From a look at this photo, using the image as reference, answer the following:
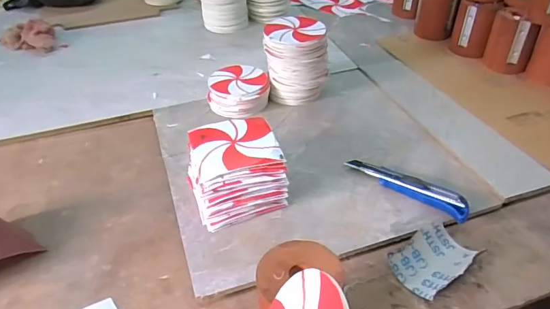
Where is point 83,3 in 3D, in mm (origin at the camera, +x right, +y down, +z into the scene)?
(-470, -370, 1061)

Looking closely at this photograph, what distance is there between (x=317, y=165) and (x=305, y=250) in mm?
229

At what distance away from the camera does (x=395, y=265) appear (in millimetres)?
487

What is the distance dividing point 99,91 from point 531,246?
731mm

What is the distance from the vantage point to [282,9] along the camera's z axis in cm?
100.0

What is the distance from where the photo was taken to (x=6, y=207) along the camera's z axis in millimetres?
589

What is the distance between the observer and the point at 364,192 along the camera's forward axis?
56.6 cm

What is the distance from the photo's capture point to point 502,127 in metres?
0.685

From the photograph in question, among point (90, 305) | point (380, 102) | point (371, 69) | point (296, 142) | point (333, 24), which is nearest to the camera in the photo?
point (90, 305)

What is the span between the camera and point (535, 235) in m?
0.522

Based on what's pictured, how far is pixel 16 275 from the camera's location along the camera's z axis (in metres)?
0.502

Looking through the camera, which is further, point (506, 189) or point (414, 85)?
point (414, 85)

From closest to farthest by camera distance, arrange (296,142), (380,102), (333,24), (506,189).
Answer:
(506,189) < (296,142) < (380,102) < (333,24)

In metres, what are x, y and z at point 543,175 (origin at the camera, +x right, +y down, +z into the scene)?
(0.360, 0.028, 0.571)

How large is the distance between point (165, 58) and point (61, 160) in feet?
1.015

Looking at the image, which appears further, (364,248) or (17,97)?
(17,97)

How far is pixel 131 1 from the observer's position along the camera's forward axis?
3.669 ft

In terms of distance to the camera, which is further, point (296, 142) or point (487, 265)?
point (296, 142)

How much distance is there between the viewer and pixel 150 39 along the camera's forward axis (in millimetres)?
946

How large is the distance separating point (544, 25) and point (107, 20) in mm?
937

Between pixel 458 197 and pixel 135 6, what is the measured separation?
3.028 feet

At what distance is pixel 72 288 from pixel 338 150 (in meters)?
0.393

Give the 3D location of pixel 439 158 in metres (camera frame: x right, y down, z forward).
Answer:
(0.238, 0.005, 0.618)
